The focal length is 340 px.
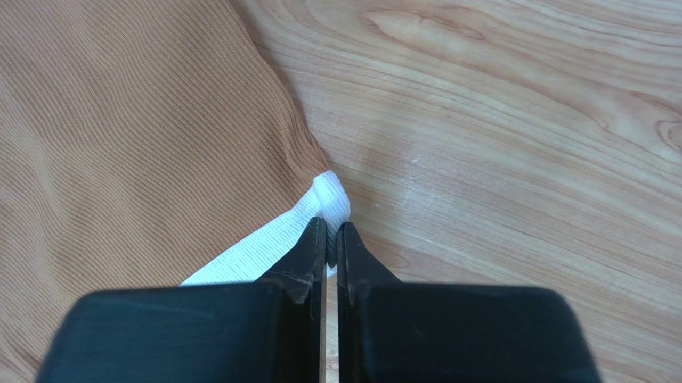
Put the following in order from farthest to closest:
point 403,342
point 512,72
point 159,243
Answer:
point 159,243 > point 512,72 > point 403,342

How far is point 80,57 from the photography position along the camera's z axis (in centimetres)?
14.4

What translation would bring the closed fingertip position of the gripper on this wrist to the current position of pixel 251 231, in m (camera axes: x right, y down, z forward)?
(-0.037, 0.001, 0.004)

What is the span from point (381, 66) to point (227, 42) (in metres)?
0.063

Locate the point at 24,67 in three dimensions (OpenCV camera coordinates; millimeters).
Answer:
(-135, -53, 147)

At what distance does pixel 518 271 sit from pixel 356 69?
0.114 meters

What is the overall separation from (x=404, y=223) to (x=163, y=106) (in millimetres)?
115

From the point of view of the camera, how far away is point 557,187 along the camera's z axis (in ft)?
0.477

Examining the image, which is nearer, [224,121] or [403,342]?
[403,342]

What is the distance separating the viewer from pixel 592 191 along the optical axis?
0.475ft

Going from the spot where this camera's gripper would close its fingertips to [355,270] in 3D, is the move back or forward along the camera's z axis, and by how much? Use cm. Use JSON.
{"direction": "back", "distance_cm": 6.0}

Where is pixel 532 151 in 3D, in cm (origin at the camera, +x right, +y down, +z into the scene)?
(8.2, -1.6, 14.3)

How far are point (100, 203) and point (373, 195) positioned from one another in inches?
4.93

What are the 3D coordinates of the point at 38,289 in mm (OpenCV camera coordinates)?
(-149, 49, 170)

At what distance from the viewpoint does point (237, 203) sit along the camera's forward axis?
0.496ft

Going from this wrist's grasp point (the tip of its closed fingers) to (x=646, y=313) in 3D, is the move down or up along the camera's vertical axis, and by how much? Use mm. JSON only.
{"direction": "down", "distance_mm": 39}

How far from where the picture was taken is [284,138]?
14.4 centimetres

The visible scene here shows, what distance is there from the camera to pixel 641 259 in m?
0.150

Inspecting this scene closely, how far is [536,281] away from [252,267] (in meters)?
0.129

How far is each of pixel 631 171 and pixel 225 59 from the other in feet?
0.574

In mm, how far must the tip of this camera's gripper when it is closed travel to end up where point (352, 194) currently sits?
17

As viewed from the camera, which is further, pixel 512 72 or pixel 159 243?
pixel 159 243

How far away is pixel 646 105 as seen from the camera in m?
0.137

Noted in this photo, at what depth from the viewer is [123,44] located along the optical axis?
0.464ft

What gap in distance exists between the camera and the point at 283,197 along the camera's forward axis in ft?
0.488

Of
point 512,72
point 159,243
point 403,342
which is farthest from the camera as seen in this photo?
point 159,243
